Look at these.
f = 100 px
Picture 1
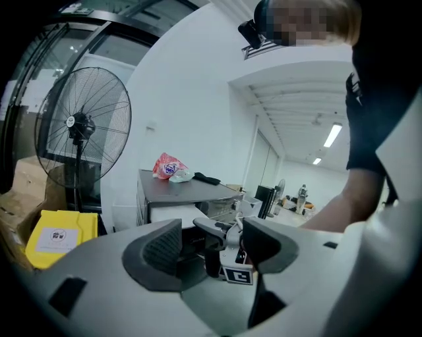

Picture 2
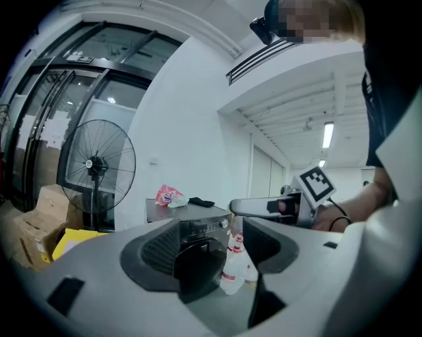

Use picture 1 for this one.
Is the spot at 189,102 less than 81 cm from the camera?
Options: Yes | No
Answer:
No
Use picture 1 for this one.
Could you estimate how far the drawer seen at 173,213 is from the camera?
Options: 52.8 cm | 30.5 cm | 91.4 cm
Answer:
30.5 cm
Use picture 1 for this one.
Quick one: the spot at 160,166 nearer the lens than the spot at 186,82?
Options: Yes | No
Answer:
Yes
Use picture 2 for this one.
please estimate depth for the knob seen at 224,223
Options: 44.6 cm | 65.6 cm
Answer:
65.6 cm
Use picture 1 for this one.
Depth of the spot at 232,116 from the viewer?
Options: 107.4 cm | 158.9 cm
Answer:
158.9 cm
